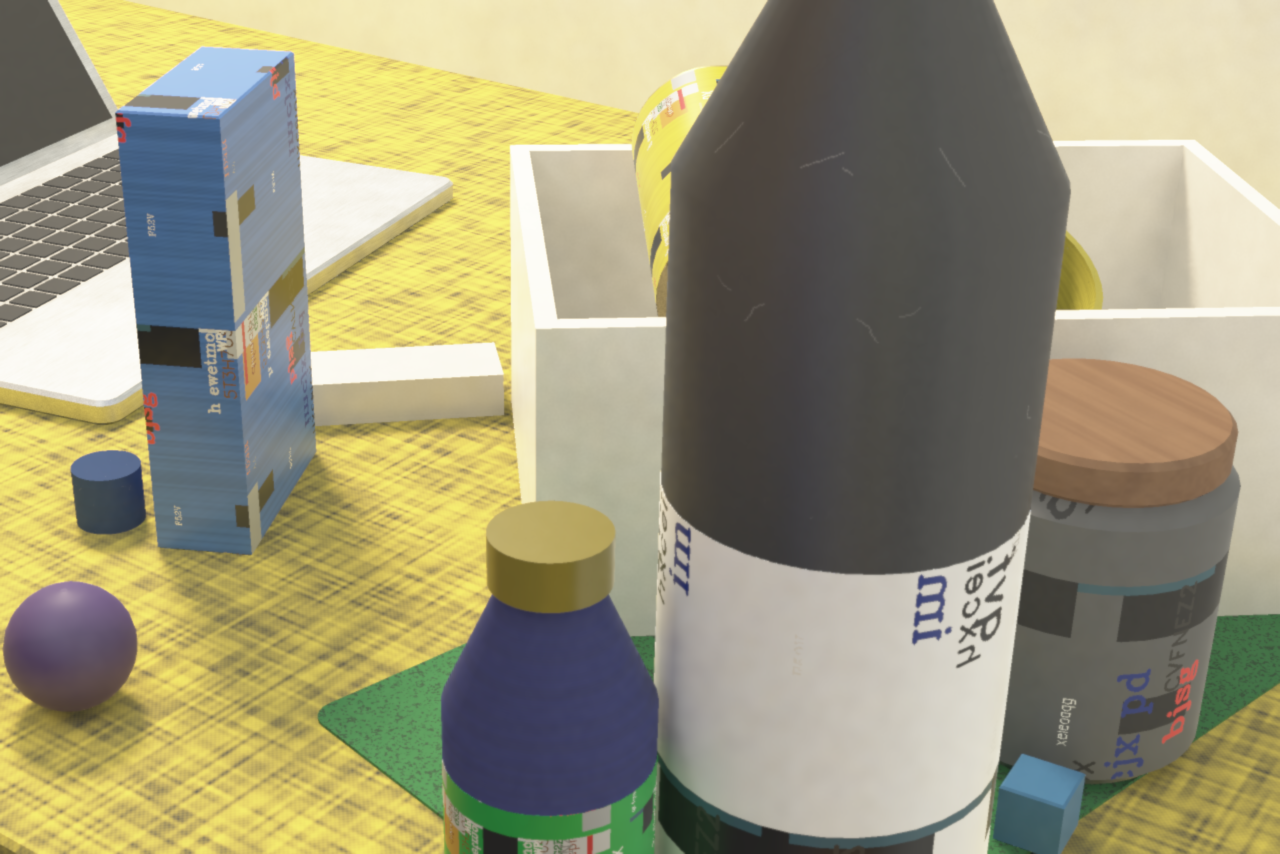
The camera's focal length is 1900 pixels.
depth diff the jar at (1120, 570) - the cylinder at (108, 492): -7 inches
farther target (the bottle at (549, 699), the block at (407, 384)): the block
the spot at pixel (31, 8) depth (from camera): 45 inches
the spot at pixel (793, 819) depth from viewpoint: 18 inches
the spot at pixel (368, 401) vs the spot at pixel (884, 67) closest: the spot at pixel (884, 67)
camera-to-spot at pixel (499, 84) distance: 52 inches
